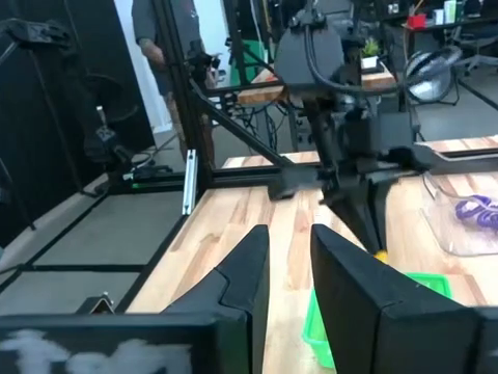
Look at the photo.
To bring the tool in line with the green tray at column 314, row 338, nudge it right.
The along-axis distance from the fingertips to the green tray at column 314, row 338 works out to 18.8 centimeters.
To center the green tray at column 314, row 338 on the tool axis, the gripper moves 4.4 centimeters right and 22.9 centimeters down.
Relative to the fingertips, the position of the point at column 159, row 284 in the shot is lower.
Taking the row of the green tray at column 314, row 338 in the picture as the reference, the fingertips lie above it.
